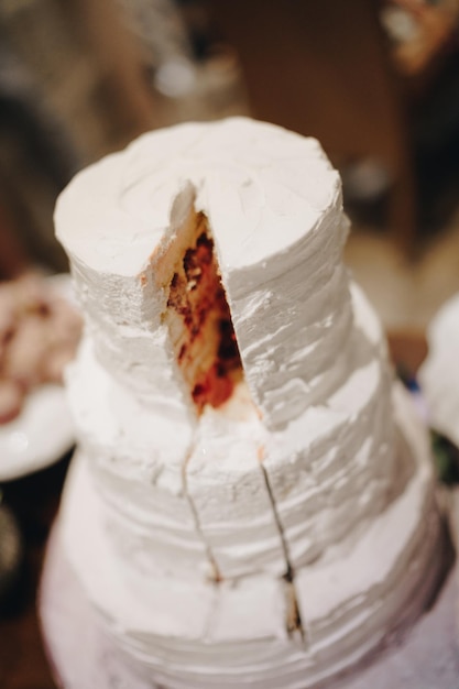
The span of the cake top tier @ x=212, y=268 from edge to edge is 162 mm.
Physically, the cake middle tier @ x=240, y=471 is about 172 mm in length.
